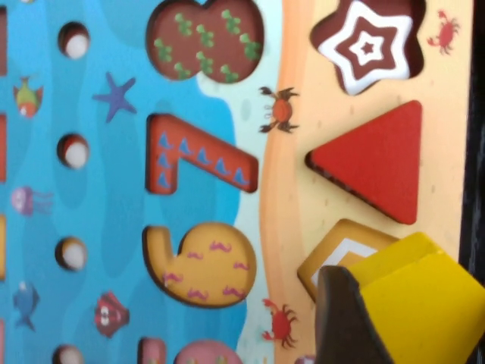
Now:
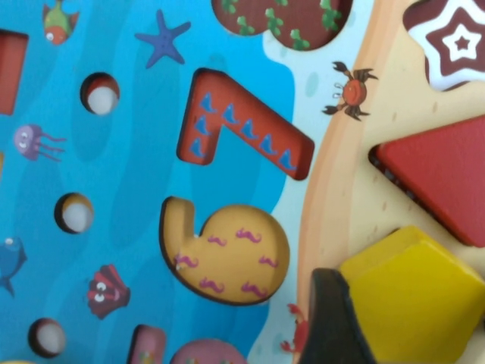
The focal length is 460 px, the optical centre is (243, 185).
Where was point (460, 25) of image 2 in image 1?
[363, 32]
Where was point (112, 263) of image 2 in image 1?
[110, 290]
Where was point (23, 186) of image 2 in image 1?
[26, 240]
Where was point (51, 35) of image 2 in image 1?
[24, 110]
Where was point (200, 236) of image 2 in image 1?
[179, 254]
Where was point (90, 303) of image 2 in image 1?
[98, 326]
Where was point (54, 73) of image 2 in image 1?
[32, 140]
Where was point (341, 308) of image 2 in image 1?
on the gripper
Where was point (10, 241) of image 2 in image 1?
[24, 285]
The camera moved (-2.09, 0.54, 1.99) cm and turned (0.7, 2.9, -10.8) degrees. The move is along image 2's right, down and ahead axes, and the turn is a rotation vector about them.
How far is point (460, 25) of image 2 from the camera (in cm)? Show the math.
In image 1: (363, 32)
Lens distortion: small
Corrected for the turn = (363, 32) rotated by (-0.7, -2.9, 10.8) degrees = (364, 63)
Disparity in x = 364 - 460 = -96 px
Pixels from centre = 364 - 243 = 121 px
Depth = (focal length · move right - pixels from centre · move ahead) / disparity = (460 · (-2.09) - 121 · 1.99) / (-96) = (-961.4 - 240.79) / (-96) = -1202.19 / (-96) = 12.5 cm
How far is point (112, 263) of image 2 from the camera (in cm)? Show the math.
In image 1: (110, 290)
Lens distortion: small
Corrected for the turn = (110, 290) rotated by (-0.7, -2.9, 10.8) degrees = (66, 268)
Disparity in x = 66 - 112 = -46 px
Pixels from centre = 66 - 243 = -177 px
Depth = (focal length · move right - pixels from centre · move ahead) / disparity = (460 · (-2.09) - (-177) · 1.99) / (-46) = (-961.4 - (-352.23)) / (-46) = -609.17 / (-46) = 13.2 cm
